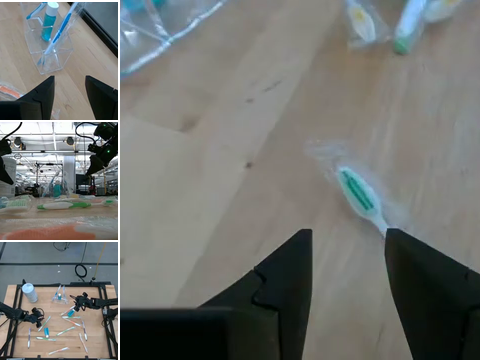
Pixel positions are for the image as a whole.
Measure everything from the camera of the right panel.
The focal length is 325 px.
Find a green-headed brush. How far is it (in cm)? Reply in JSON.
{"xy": [359, 194], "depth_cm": 18.0}
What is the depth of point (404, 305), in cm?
8.8
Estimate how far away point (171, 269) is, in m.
0.162
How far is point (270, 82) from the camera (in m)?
0.221
